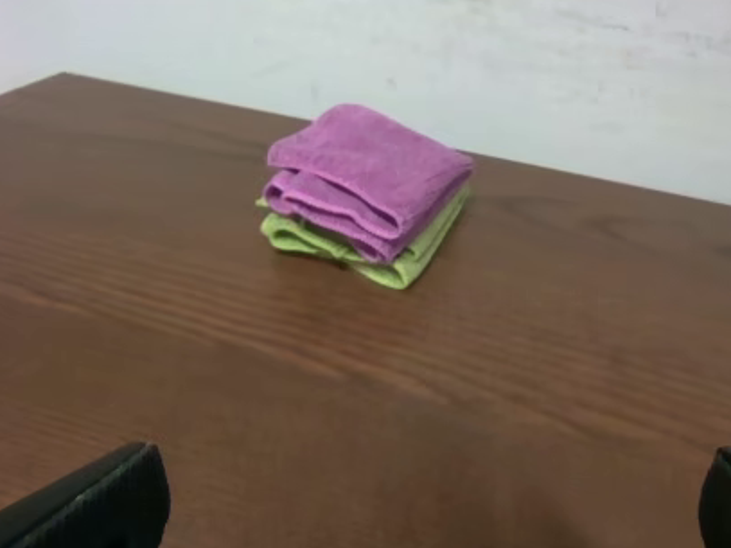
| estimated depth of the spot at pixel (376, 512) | 26.8 cm. |
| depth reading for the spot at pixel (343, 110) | 46.1 cm. |
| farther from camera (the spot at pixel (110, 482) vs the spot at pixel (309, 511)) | The spot at pixel (309, 511). |
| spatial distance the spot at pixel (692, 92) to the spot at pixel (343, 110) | 34.6 cm. |
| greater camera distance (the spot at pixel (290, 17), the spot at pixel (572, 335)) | The spot at pixel (290, 17). |
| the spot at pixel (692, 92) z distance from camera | 53.3 cm. |
